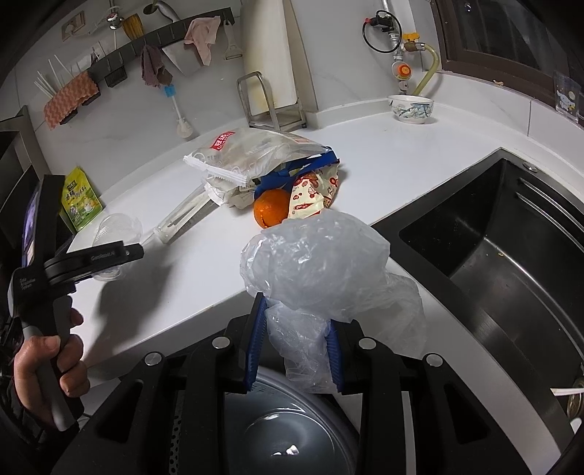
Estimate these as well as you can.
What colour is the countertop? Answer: White
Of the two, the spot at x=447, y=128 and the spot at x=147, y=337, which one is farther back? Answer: spot at x=447, y=128
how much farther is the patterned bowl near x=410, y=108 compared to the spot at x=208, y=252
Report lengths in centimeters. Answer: 14
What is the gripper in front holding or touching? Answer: It is touching a crumpled, translucent plastic bag.
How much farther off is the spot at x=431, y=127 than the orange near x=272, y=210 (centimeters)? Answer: 17
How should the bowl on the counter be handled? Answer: Gently, with a steady grip
